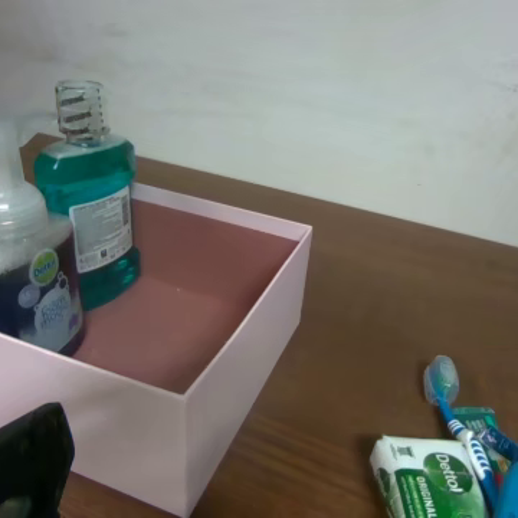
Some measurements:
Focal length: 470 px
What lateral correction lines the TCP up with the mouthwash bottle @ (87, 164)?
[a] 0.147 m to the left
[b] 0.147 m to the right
[a]
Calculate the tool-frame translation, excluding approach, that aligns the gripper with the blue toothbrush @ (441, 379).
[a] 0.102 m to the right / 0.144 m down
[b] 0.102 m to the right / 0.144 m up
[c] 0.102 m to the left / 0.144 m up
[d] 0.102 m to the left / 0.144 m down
[a]
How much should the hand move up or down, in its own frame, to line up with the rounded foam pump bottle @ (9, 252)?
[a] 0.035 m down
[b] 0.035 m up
[a]
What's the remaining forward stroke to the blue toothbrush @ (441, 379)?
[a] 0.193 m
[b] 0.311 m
[a]
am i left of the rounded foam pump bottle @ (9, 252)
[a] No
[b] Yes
[a]
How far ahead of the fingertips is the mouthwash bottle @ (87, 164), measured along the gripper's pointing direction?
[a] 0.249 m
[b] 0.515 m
[a]
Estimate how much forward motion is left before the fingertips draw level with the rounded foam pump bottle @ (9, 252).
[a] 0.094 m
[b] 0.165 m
[b]
